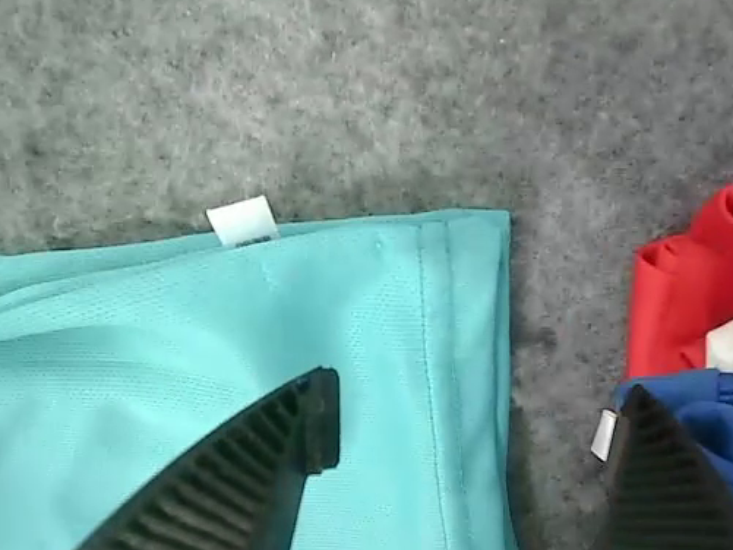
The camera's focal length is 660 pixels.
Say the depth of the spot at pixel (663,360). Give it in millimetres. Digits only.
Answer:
167
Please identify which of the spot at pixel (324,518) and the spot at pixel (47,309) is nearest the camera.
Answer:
spot at pixel (47,309)
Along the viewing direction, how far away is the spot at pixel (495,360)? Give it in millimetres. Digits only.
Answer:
187
